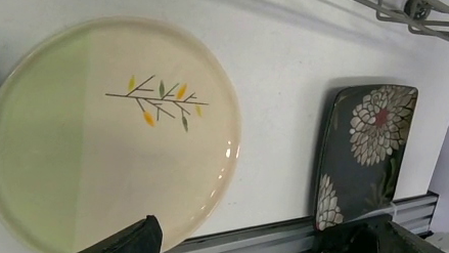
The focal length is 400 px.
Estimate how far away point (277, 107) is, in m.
0.436
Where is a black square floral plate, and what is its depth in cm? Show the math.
Pixel: (370, 116)
Endpoints: (343, 222), (376, 85)
Span in pixels = √((376 - 343)² + (222 - 85)²) = 141 px
Actual span ≈ 19.5 cm
Distance from the camera = focal length · actual span / span in pixels = 400 · 19.5 / 141 = 55.3 cm
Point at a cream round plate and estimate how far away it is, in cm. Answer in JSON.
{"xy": [116, 128], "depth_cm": 31.5}
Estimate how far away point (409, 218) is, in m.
0.783
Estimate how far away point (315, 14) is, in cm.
42.6
